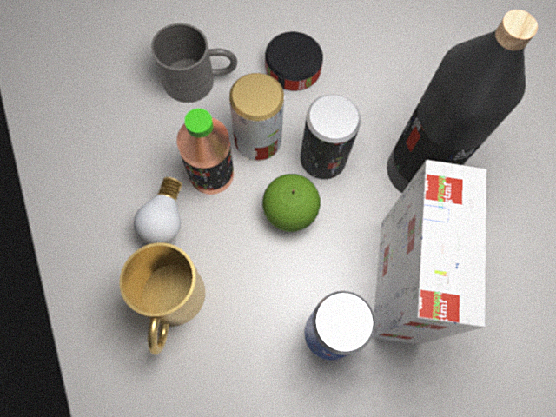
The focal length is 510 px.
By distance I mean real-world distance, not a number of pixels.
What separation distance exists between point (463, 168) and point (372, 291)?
22.9 centimetres

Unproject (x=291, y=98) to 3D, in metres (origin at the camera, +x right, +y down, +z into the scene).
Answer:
(0.020, -0.162, 0.745)

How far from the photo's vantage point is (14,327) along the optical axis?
101.5 cm

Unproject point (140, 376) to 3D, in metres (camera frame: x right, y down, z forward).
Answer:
(-0.164, 0.201, 0.614)

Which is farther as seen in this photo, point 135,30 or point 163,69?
point 135,30

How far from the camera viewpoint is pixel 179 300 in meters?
0.641

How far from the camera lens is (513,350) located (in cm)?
63.3

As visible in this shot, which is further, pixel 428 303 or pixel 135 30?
pixel 135 30

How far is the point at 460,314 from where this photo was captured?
443mm

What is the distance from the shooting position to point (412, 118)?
1.935 ft

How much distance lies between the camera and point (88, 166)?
702 mm

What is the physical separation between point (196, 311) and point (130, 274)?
96 millimetres

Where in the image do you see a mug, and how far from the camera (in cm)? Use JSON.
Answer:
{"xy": [185, 53], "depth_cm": 74.4}

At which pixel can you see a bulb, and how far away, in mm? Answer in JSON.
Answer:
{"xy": [160, 215], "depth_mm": 623}

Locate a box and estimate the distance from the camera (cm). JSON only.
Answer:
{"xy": [433, 256], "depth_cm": 45.9}

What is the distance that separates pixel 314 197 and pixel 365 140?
0.150 metres

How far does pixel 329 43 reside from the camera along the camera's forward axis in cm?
78.0

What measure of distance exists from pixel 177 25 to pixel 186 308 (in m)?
0.376

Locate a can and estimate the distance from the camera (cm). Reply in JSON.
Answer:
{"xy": [257, 115], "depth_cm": 59.6}

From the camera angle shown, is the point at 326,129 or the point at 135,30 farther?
the point at 135,30

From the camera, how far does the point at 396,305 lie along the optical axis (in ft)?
1.731
